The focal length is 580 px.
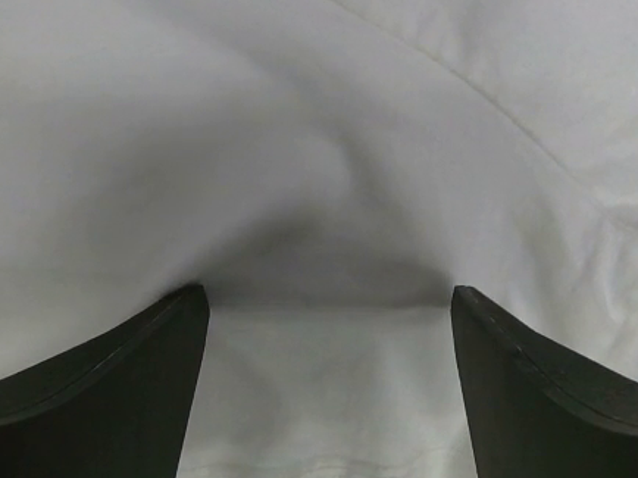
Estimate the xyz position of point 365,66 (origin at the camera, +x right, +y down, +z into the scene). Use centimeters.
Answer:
(1.1, -4.2, 14.0)

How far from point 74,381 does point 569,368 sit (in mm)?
76

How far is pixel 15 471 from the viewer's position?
2.75 inches

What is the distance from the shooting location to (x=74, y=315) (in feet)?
0.477

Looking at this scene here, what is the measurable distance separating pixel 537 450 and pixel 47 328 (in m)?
0.117

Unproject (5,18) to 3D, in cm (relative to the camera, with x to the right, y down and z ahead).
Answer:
(-6.7, -4.7, 12.4)

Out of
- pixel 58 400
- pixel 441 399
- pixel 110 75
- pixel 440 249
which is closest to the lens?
pixel 58 400

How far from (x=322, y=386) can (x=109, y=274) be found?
68 millimetres

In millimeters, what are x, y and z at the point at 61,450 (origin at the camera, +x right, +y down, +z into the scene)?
(-35, 29, 80)

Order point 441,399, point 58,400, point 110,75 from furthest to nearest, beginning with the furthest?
point 441,399 → point 110,75 → point 58,400

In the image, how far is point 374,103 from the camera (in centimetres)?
14.1

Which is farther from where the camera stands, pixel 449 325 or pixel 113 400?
pixel 449 325

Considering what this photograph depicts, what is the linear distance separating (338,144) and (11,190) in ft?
0.253

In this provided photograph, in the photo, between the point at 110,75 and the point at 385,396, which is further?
the point at 385,396

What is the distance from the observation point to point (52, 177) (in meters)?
0.135

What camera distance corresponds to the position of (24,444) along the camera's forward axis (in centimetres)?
7.2

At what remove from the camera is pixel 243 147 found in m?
0.141

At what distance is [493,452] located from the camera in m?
0.110

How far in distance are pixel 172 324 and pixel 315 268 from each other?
4.3cm

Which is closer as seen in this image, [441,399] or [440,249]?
[440,249]

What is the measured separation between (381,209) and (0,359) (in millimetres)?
101

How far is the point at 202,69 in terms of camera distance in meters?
0.133

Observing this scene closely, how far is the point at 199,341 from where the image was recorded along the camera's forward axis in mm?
147
